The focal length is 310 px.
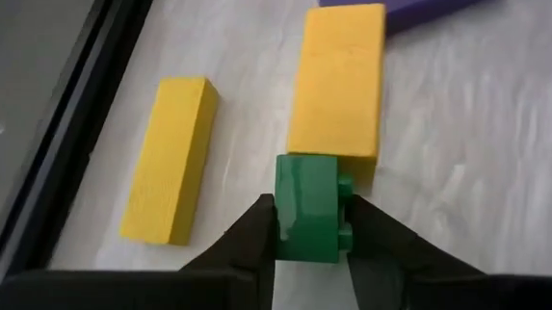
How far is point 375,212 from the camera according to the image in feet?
0.29

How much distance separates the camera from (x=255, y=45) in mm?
159

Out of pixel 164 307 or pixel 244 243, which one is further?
pixel 244 243

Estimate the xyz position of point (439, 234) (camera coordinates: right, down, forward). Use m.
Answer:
(0.059, 0.029, 0.113)

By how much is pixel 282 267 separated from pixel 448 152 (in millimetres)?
78

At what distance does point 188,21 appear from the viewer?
0.18 metres

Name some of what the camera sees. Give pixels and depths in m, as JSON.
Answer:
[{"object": "short green block", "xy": [308, 205], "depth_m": 0.092}]

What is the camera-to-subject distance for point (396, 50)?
139 mm

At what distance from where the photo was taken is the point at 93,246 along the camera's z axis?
0.474 ft

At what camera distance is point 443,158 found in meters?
0.12

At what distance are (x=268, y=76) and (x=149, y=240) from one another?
0.296 feet

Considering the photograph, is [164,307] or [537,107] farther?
[537,107]

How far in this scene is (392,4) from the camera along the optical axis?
0.431ft

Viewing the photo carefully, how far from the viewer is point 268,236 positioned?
2.97 inches

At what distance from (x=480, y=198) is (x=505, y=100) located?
4.1 centimetres

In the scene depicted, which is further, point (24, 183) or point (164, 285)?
point (24, 183)

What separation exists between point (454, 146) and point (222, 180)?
3.78 inches

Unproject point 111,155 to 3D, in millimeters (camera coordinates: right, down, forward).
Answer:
(-85, 0, 159)
